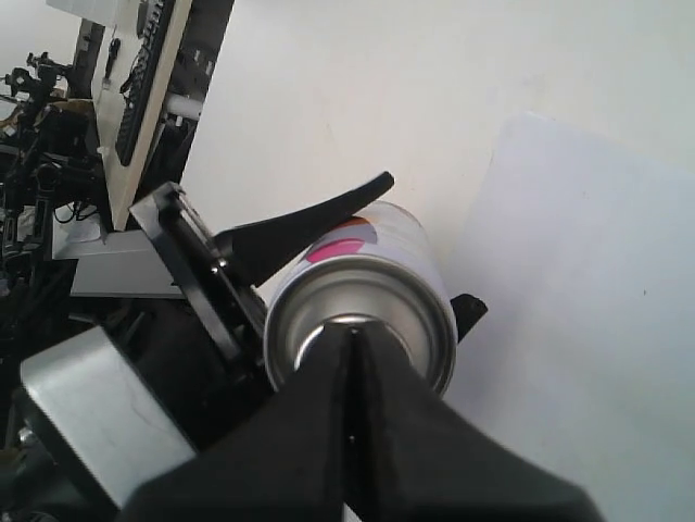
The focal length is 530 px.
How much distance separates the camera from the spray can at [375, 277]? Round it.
14 cm
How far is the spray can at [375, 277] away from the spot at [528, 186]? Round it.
19 cm
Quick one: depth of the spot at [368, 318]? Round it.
13 cm
